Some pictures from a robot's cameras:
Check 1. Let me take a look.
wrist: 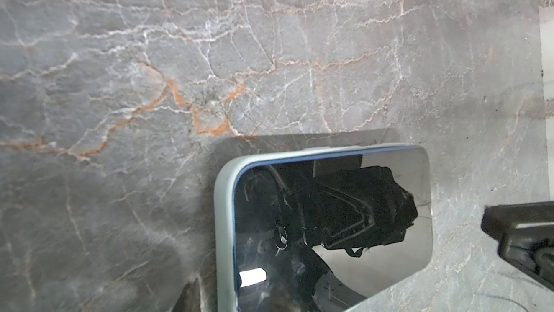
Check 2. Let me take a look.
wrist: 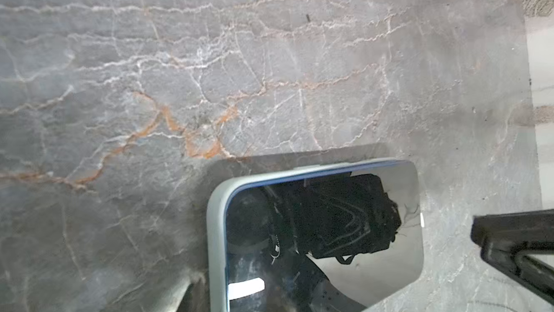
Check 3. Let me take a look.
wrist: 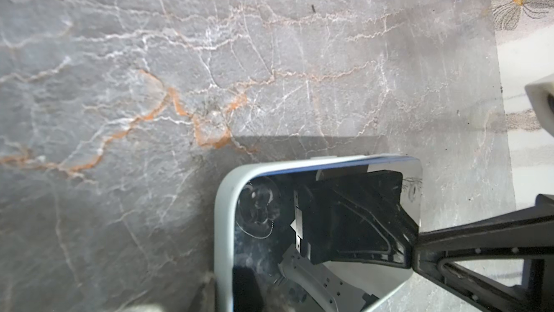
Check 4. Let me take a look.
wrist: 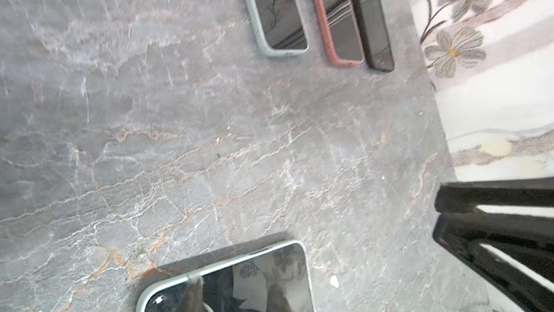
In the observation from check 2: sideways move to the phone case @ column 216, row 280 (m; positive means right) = -0.006
